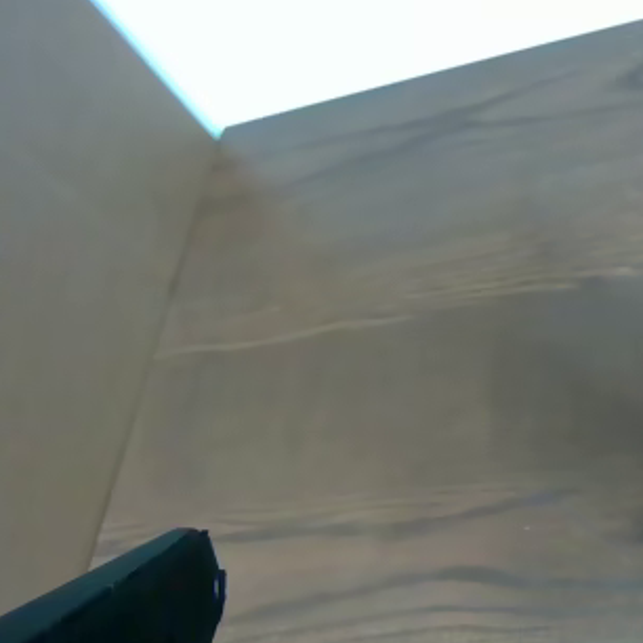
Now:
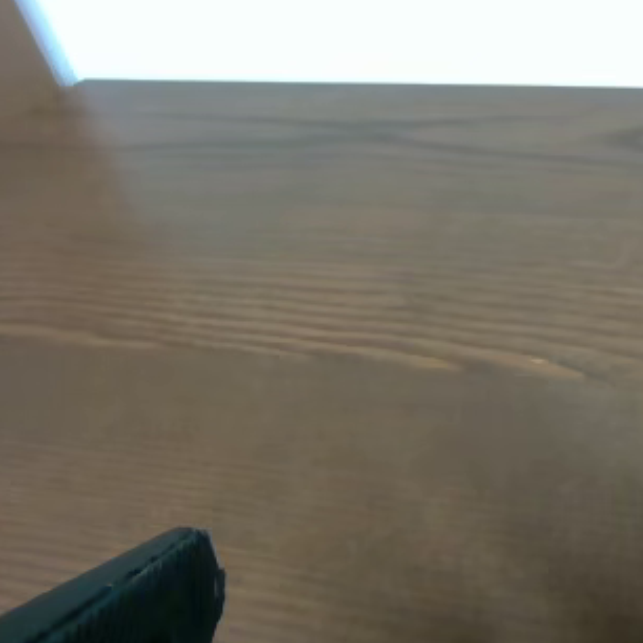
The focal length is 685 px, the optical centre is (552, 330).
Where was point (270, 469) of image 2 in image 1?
[508, 366]
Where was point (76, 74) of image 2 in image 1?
[218, 125]
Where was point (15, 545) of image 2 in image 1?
[410, 431]
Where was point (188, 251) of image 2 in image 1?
[388, 251]
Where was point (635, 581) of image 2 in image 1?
out of view
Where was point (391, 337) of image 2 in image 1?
[536, 276]
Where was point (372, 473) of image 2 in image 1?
[560, 354]
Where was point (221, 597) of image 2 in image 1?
on the gripper
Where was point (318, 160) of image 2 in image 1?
[429, 158]
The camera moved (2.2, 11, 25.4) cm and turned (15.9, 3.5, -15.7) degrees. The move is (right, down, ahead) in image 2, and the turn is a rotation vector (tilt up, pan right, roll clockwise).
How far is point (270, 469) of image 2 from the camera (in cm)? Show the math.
Same point in image 1: (508, 366)
Lens distortion: small
With the camera's turn undone = (508, 366) rotated by (-15.9, -3.5, 15.7) degrees = (427, 543)
Disparity in x = 427 - 270 = 157 px
Pixels from centre = 427 - 552 = -125 px
Depth = (focal length * move right - pixels from centre * move ahead) / disparity = (685 * 2.2 - (-125) * 25.4) / 157 = (1507 - (-3175)) / 157 = 4682 / 157 = 29.8 cm
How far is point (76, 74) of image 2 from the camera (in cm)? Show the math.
Same point in image 1: (218, 125)
Lens distortion: too large to triangulate
Depth ~ 64.0 cm
